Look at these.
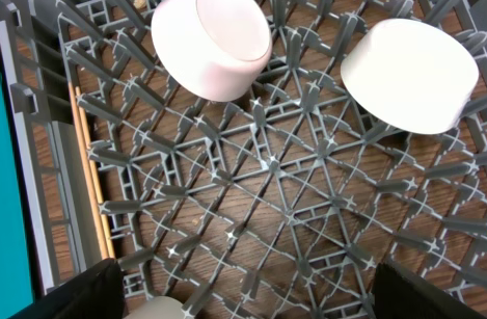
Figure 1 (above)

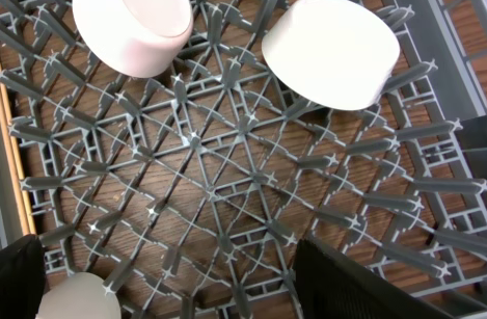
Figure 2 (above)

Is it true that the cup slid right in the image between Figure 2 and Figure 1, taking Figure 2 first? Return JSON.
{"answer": "yes"}
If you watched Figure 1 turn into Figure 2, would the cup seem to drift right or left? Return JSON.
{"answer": "left"}
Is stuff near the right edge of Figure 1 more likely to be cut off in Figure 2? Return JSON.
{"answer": "no"}
